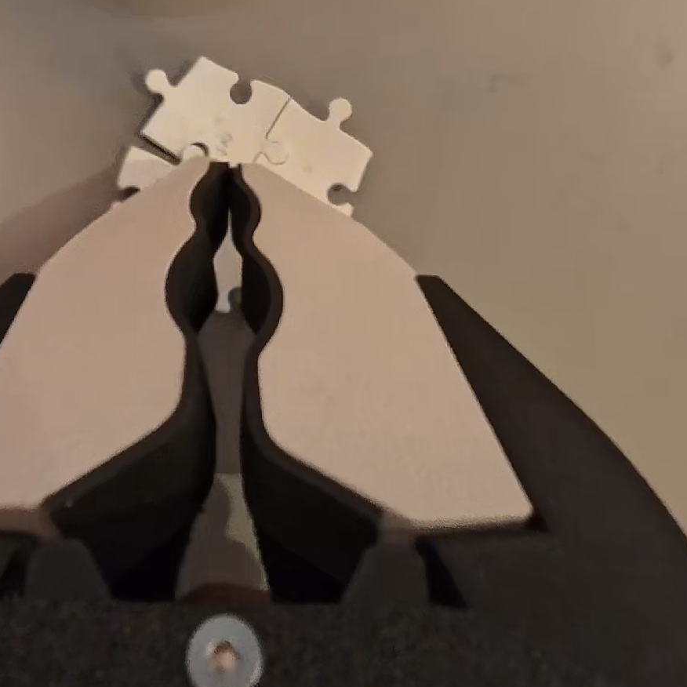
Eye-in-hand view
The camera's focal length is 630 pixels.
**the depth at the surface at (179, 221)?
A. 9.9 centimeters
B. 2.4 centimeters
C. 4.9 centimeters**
A

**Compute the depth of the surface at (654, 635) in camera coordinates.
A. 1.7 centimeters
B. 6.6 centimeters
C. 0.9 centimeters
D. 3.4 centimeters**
B

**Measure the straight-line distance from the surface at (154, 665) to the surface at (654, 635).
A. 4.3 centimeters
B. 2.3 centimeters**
A

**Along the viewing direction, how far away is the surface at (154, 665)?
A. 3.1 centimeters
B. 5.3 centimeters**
B

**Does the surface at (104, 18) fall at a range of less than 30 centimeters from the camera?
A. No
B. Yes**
B

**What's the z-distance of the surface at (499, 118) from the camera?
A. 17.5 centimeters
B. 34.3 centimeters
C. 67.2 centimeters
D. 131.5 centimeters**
A

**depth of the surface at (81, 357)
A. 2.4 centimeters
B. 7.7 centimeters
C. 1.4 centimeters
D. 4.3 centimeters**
B

